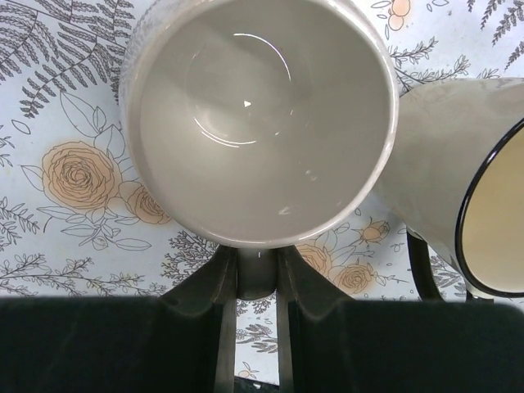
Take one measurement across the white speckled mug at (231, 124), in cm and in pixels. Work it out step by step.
True size ≈ 8.0 cm
Opposite edges: (124, 124), (396, 124)
Size in the image = 396 − 124 = 272 px
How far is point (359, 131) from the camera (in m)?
0.11
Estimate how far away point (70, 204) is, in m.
0.18
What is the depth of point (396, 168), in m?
0.16
